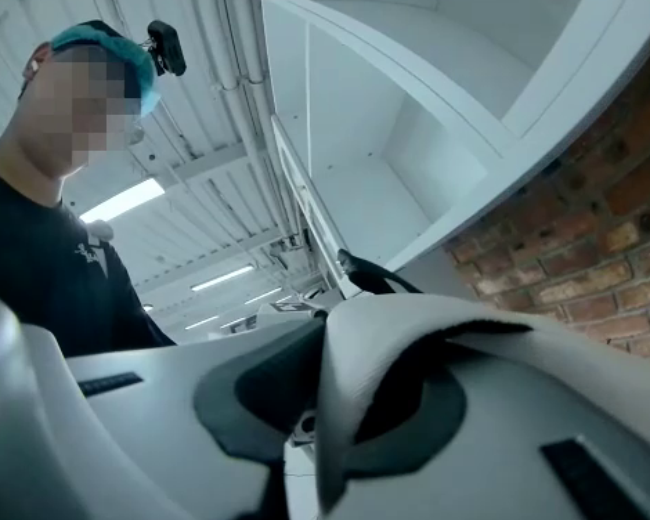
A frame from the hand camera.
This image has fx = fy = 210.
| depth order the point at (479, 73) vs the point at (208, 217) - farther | the point at (208, 217) |
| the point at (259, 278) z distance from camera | 4.2 meters |
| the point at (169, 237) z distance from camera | 2.5 meters |
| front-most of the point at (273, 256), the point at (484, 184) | the point at (484, 184) |
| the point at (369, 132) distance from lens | 0.4 meters |
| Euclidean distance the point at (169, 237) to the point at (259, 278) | 2.0 meters |
